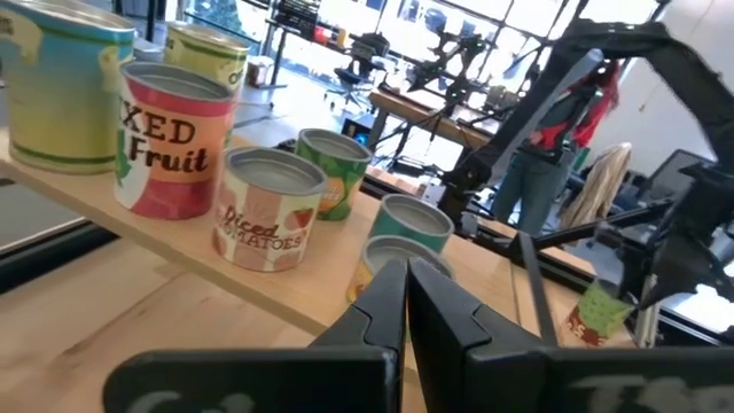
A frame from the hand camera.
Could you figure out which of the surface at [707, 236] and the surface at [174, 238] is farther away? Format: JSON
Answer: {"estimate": "surface at [707, 236]"}
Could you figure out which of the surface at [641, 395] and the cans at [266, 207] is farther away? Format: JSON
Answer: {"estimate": "cans at [266, 207]"}
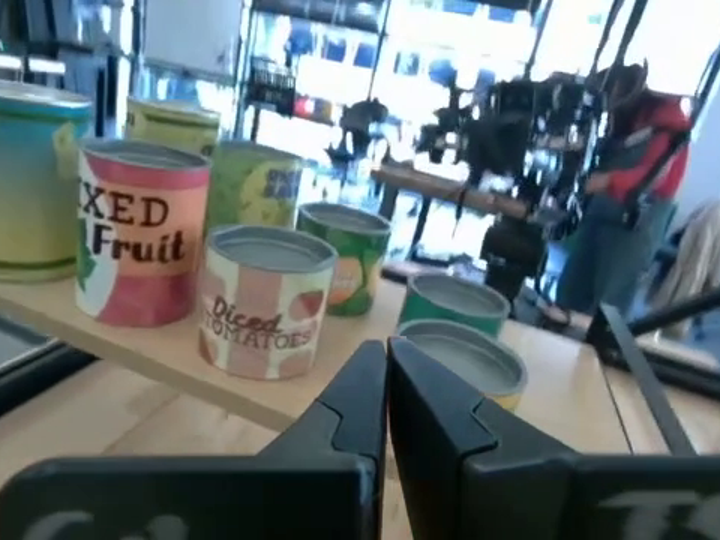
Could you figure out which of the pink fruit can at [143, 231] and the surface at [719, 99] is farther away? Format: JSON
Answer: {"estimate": "surface at [719, 99]"}
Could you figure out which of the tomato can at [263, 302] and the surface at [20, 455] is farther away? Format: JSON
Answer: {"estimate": "surface at [20, 455]"}
